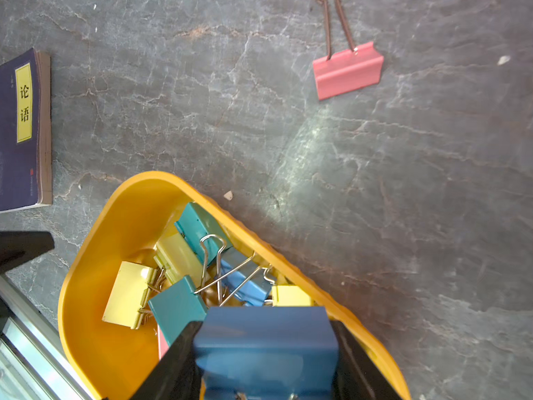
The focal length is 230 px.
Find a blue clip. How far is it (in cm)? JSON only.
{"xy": [196, 223], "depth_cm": 20.7}
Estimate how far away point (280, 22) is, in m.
0.226
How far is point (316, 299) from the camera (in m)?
0.138
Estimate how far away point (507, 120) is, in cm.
17.4
